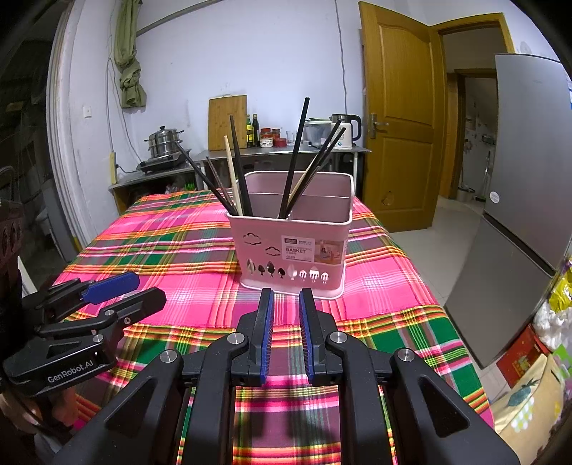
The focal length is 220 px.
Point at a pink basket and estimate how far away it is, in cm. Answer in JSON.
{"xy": [296, 252], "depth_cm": 25.5}
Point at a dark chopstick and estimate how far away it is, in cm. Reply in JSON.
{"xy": [231, 209], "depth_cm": 26.2}
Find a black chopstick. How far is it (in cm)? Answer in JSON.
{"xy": [282, 215], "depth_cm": 24.9}
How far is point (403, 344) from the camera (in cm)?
19.9
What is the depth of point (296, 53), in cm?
127.8
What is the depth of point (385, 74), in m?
1.099
